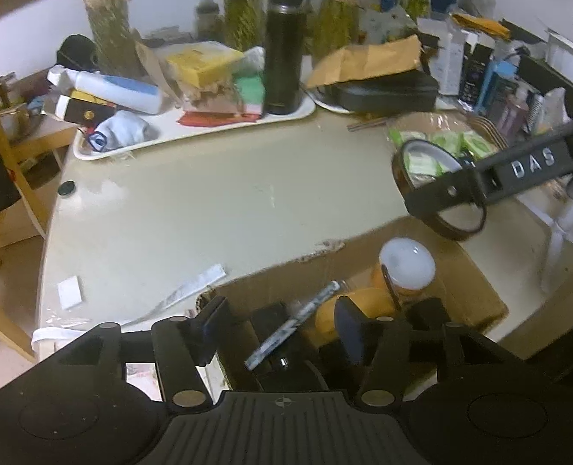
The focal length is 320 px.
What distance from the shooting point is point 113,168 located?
1.379ft

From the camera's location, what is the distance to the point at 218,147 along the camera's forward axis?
46.0 centimetres

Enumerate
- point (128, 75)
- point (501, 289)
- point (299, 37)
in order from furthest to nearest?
point (128, 75)
point (299, 37)
point (501, 289)

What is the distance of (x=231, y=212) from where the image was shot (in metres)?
0.38

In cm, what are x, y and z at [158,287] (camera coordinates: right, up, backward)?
(-13.0, -5.7, -30.4)

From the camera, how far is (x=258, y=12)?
0.47 metres

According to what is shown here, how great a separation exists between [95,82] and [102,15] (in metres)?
0.13

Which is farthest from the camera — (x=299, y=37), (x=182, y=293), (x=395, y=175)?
(x=299, y=37)

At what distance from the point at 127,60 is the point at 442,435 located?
25.58 inches

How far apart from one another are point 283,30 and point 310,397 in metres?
0.49

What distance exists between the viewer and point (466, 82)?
587mm

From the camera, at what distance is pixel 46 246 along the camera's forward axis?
12.63 inches

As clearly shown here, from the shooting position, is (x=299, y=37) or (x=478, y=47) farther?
(x=478, y=47)

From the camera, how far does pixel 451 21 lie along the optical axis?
645 millimetres

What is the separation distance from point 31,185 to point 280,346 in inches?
35.78

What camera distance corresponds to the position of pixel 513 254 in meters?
0.36

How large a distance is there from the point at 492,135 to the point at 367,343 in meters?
0.56

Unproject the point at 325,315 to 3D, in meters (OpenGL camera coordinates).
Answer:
(0.032, -0.068, -0.252)

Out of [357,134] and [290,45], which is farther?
[357,134]

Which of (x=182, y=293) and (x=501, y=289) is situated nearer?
(x=182, y=293)

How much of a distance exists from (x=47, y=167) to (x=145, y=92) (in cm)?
54.1

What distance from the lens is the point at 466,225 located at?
18.4cm

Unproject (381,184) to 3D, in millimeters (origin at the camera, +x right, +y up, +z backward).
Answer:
(133, 67, -429)
